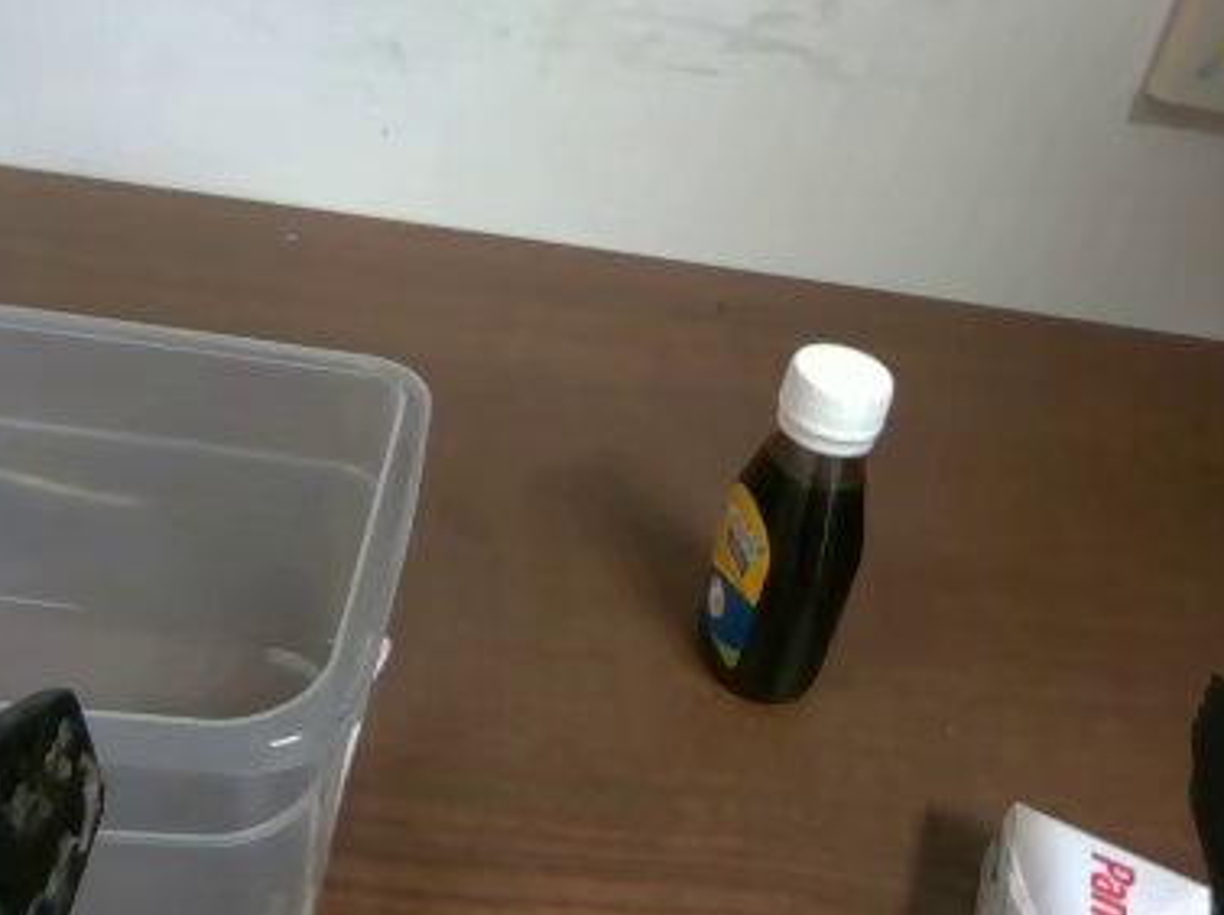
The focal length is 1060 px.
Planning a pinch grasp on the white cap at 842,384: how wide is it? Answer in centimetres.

2.9 cm

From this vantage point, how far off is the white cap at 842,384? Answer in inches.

11.6 in

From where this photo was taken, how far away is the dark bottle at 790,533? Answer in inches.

12.1 in

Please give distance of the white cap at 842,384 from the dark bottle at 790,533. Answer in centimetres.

4.8 cm

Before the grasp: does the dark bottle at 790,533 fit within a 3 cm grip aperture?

no

